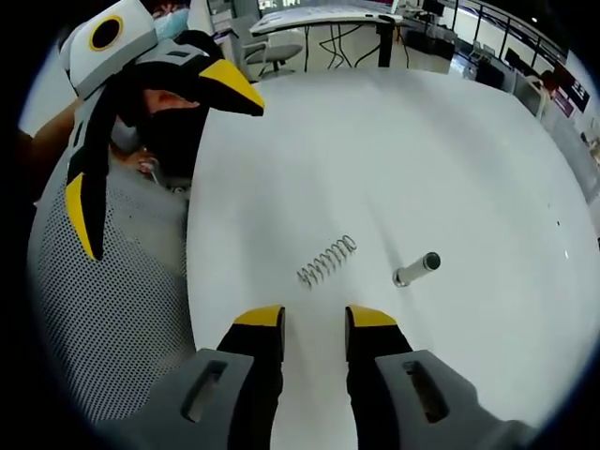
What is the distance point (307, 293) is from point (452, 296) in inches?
5.22

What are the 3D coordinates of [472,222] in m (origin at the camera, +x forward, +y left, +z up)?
(0.165, -0.180, 0.000)

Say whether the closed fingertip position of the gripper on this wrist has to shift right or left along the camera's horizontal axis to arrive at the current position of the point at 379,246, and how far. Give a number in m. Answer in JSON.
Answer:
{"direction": "right", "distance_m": 0.058}

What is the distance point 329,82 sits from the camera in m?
0.31

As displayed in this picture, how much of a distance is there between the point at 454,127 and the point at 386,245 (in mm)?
262

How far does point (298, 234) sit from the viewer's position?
0.18m

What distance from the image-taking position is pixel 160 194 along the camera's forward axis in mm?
184

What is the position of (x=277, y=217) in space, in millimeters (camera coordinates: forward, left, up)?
(189, 30, 4)

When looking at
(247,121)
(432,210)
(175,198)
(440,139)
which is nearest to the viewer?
(432,210)

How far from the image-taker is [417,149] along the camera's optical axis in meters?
0.22

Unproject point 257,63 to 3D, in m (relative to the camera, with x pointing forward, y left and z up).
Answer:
(1.479, 0.511, 1.597)

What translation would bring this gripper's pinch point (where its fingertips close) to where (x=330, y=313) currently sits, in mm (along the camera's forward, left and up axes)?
(20, -14, -10)

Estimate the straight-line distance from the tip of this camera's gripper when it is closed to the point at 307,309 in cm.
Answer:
2.5

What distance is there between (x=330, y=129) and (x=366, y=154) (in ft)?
0.20

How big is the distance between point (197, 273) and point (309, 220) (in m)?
0.12

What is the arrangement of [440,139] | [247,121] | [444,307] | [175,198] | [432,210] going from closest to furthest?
[444,307]
[432,210]
[175,198]
[440,139]
[247,121]

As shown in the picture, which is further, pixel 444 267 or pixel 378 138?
pixel 378 138

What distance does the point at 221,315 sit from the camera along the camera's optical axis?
151 mm

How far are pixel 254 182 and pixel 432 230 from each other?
7.61 inches

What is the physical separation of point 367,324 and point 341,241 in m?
0.10

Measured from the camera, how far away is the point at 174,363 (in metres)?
0.13

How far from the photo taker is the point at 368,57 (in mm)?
1953

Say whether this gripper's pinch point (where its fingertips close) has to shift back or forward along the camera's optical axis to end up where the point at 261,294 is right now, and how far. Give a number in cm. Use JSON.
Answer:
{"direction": "forward", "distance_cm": 3.2}

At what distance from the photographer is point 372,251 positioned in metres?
0.17

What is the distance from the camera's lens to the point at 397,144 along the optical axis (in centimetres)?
22.1

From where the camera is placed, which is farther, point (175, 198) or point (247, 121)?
point (247, 121)

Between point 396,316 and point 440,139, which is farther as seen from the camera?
point 440,139
